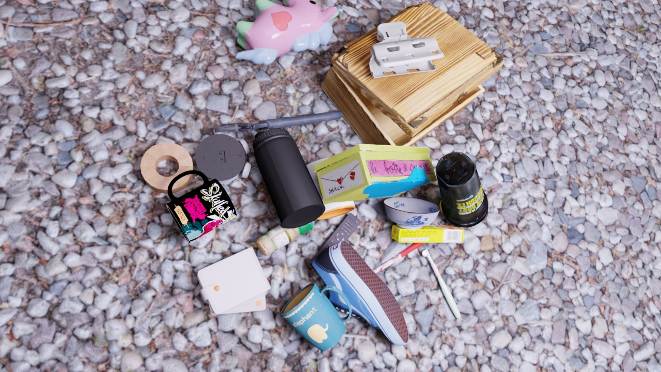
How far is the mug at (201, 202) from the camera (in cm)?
86.6
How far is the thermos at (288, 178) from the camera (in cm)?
90.3
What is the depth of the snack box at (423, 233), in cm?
98.7
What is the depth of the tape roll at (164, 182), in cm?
90.0
